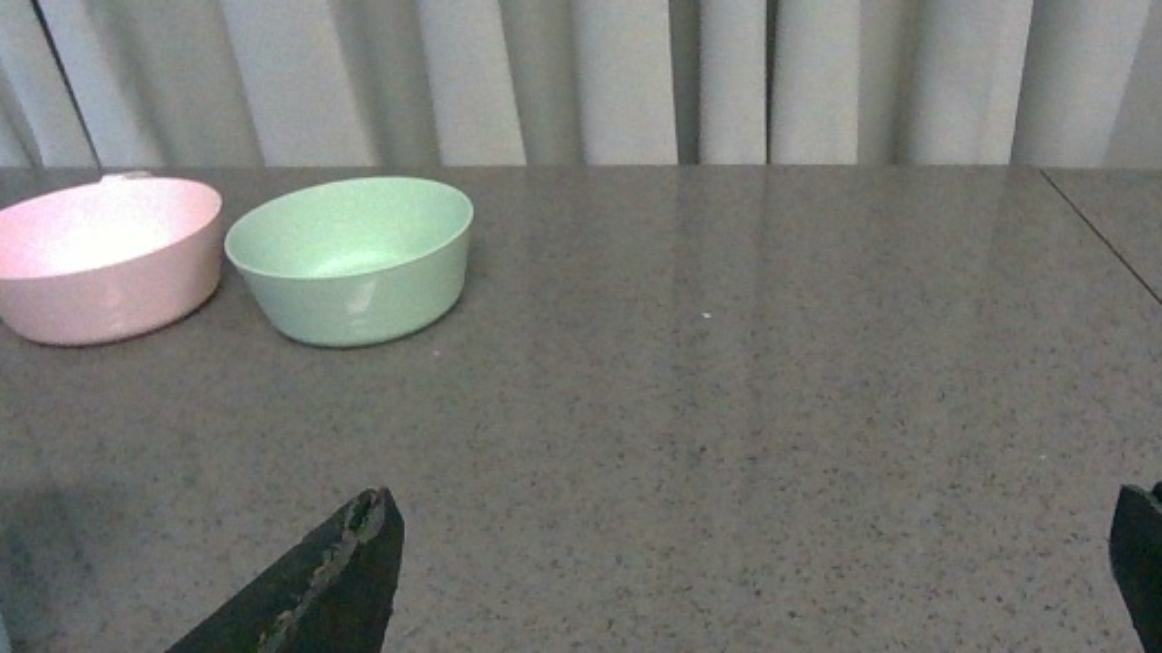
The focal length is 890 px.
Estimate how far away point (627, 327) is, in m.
0.437
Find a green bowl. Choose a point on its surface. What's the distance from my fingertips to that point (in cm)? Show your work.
Where the fingertips would meet: at (730, 507), depth ≈ 10.0 cm
Green bowl: at (372, 243), depth ≈ 49.3 cm
Ahead = object depth − fingertip depth = 49.3 − 10.0 = 39.3 cm
Right of the fingertips ≈ -16.9 cm
Down from the fingertips ≈ -5.9 cm
Distance = √(ahead² + right² + down²) = √(39.3² + (-16.9)² + (-5.9)²) = 43.2 cm
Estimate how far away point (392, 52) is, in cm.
62.6
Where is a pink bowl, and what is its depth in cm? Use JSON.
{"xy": [98, 292], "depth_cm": 40.6}
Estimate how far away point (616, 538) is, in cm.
31.3
